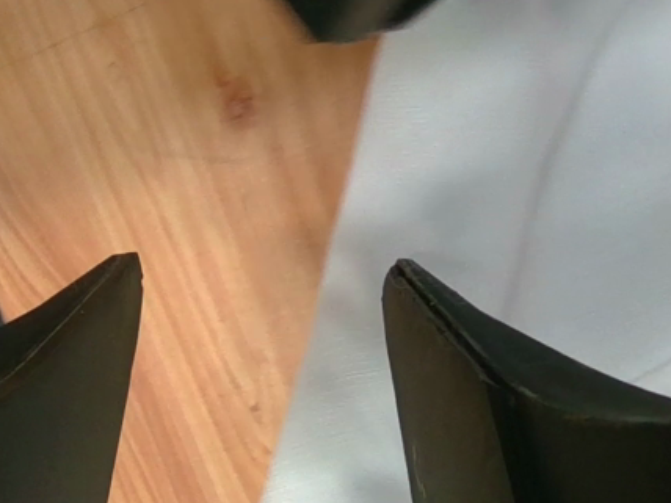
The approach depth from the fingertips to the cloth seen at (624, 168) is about 3.8cm.
